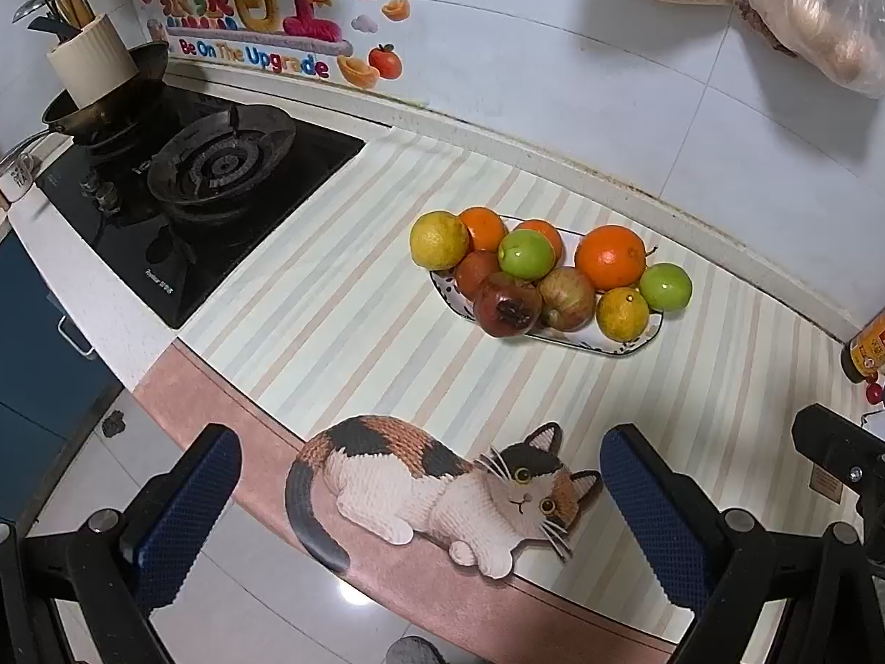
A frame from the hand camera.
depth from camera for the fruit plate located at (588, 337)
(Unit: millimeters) Roughly 456 mm.
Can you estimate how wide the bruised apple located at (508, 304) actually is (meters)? Roughly 0.061 m.
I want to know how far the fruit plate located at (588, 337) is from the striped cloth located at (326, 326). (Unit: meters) Roughly 0.292 m.
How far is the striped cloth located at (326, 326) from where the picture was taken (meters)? Roughly 0.488 m.
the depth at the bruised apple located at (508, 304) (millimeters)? Roughly 395 mm.
